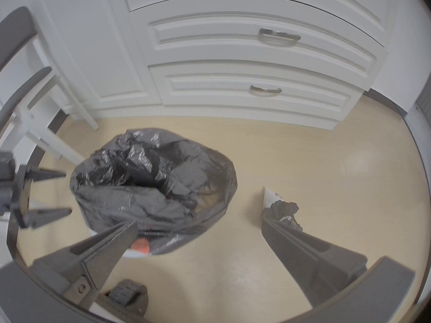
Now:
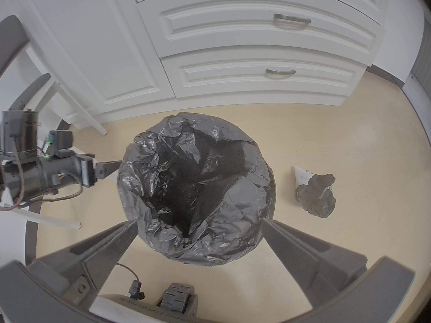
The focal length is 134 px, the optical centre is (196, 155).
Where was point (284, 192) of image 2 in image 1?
[249, 213]
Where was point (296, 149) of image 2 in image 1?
[272, 170]
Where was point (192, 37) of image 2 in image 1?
[177, 49]
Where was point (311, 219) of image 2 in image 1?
hidden
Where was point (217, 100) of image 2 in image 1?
[202, 111]
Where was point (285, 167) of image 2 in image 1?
[256, 187]
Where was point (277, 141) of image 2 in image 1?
[254, 159]
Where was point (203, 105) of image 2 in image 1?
[188, 115]
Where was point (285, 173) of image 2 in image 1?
[255, 193]
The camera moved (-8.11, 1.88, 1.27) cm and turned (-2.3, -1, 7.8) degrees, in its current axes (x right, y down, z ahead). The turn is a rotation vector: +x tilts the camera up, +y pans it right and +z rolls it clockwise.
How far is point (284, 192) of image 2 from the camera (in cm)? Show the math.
In image 1: (249, 213)
Lens distortion: too large to triangulate
Estimated depth: about 36.1 cm
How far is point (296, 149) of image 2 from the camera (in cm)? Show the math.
In image 1: (272, 170)
Lens distortion: too large to triangulate
Estimated depth: about 41.0 cm
